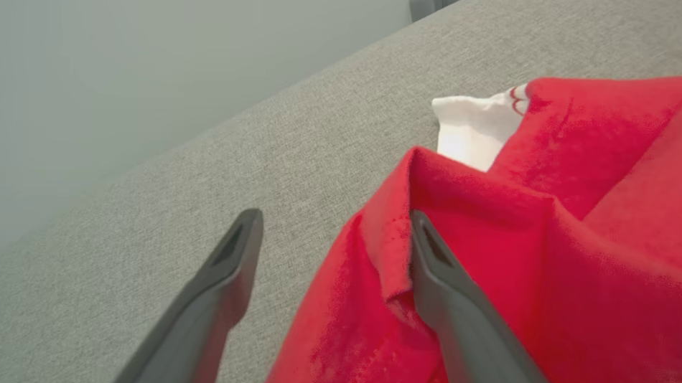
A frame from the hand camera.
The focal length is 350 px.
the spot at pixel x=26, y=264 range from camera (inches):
9.5
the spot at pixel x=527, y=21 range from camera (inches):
8.7
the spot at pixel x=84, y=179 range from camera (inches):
20.7
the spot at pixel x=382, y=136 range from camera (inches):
7.9
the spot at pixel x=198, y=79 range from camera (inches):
19.9
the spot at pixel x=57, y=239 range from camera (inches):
9.7
